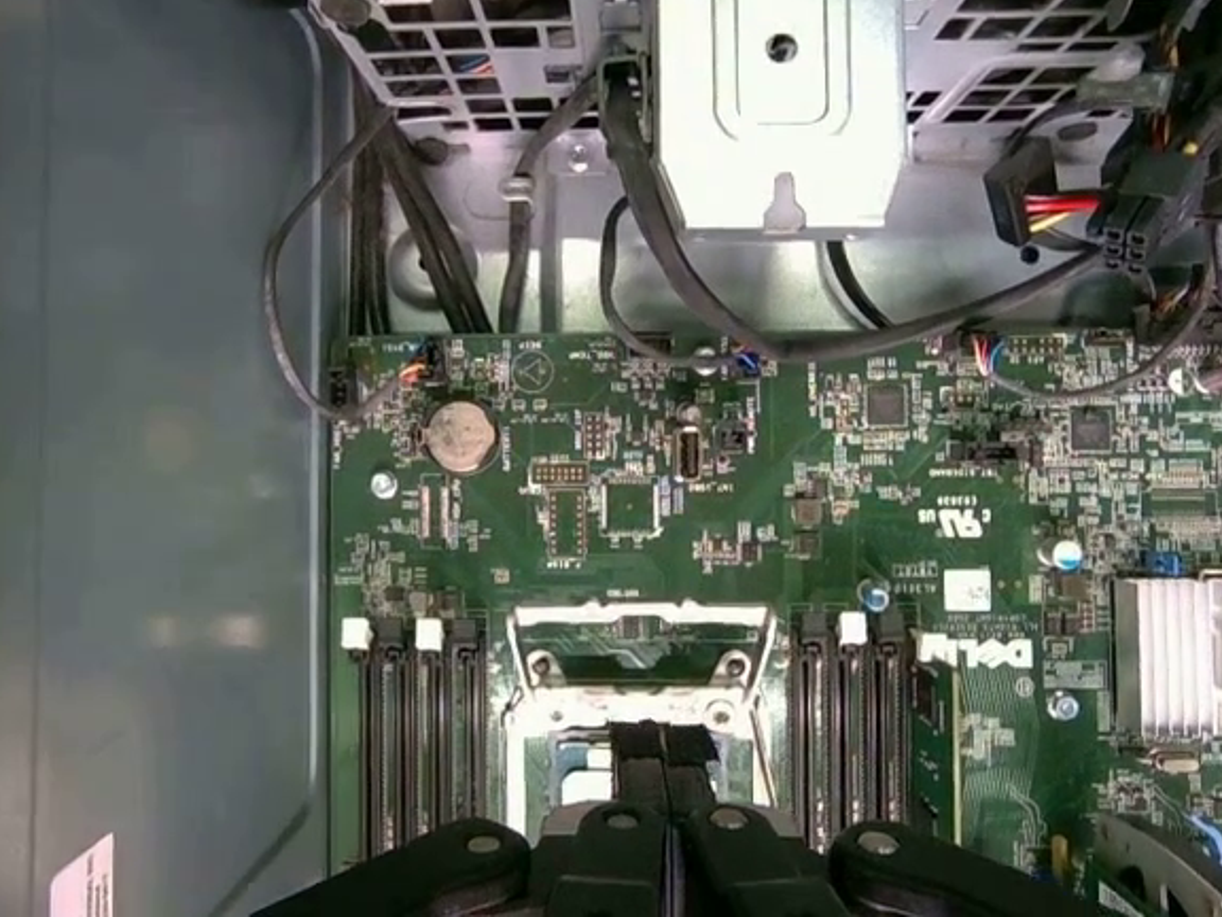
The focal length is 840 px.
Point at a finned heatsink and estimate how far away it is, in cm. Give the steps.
Pixel: (1189, 635)
Edges: (1190, 580), (1190, 737)
Size in pixels = 737 - 580 = 157 px
Physical size ≈ 4.3 cm
Distance = focal length · physical size / size in pixels = 840 · 4.3 / 157 = 23.0 cm
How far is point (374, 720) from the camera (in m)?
0.24
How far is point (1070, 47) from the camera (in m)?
0.20
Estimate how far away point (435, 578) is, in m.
0.25
